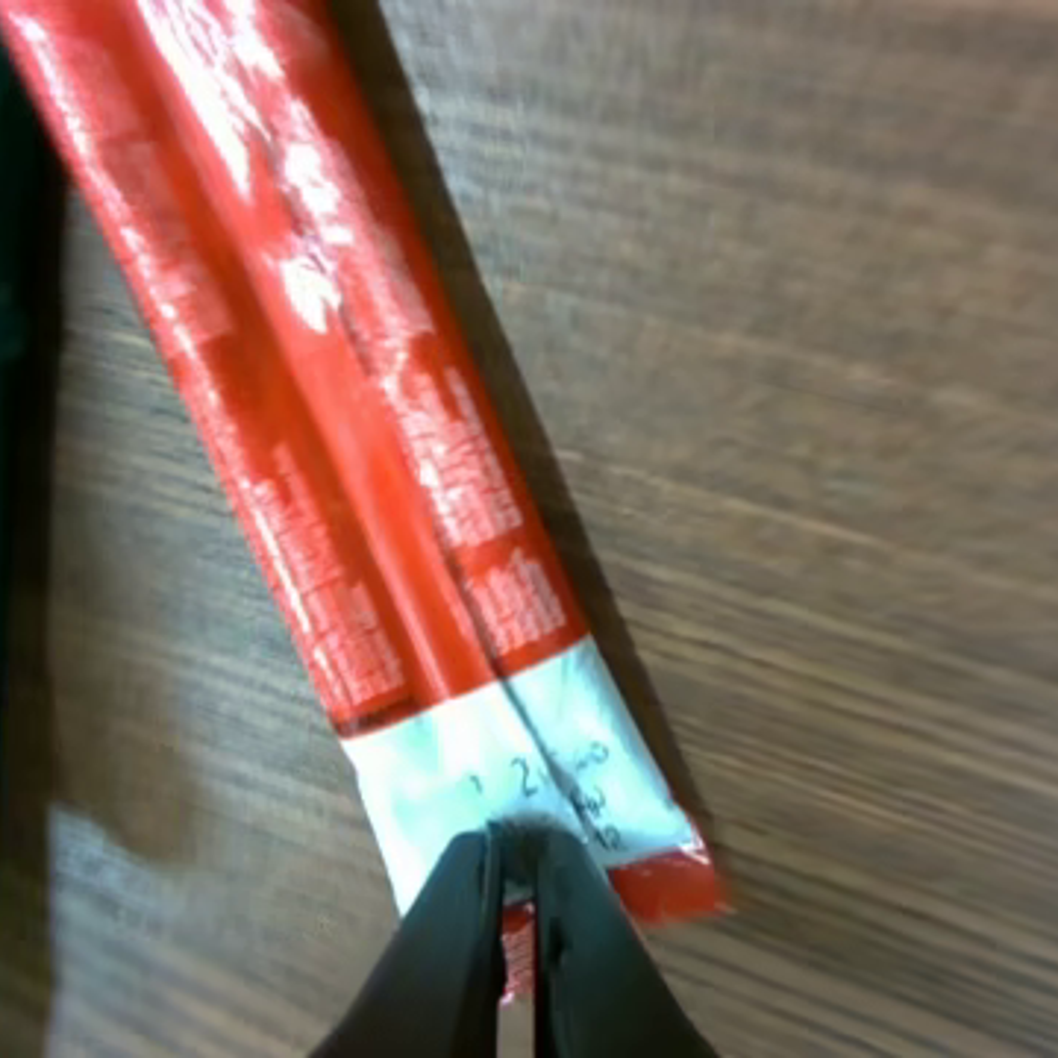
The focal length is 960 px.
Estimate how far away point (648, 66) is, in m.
0.089
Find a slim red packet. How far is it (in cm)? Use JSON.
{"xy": [195, 92], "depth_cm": 9.4}
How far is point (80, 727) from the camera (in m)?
0.122
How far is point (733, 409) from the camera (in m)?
0.092
